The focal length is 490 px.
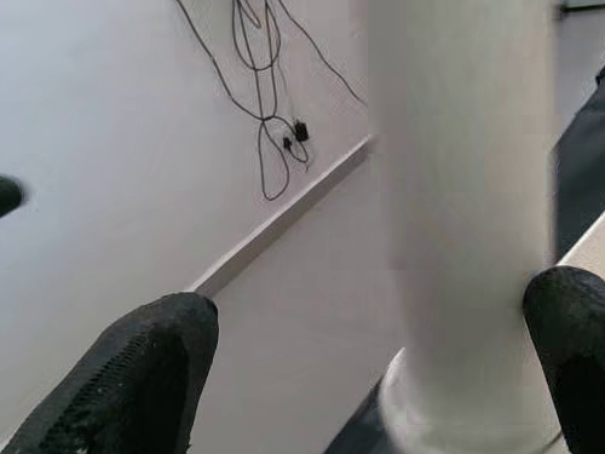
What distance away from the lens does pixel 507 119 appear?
8.8 centimetres

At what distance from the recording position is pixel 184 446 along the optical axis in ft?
0.275

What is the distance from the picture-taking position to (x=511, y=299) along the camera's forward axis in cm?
9.9

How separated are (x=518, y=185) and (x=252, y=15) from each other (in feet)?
4.569

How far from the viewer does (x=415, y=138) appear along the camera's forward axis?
0.300ft

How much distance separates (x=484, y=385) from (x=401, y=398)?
31 mm

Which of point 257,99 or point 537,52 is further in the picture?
point 257,99

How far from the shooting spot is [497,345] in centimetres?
10.4

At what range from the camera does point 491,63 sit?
84mm

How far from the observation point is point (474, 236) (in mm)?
95

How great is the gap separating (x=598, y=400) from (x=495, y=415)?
4.7 cm

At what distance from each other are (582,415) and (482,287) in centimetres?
3.1

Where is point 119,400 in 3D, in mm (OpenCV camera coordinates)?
(-25, 23, 66)

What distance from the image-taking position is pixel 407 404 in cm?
13.4

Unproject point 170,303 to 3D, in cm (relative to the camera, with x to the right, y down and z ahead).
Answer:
(-2.4, 1.4, 9.1)

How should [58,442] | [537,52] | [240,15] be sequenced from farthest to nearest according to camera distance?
1. [240,15]
2. [537,52]
3. [58,442]

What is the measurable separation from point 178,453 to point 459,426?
0.072 meters

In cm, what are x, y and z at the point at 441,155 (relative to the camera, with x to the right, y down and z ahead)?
(2.6, -1.3, 9.1)

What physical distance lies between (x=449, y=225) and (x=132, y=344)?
2.40 inches

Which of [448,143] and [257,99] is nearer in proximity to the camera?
[448,143]

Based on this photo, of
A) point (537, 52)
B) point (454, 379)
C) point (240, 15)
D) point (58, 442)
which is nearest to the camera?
point (58, 442)

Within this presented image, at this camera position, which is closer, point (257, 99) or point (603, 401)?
point (603, 401)

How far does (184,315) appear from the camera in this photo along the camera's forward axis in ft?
0.286
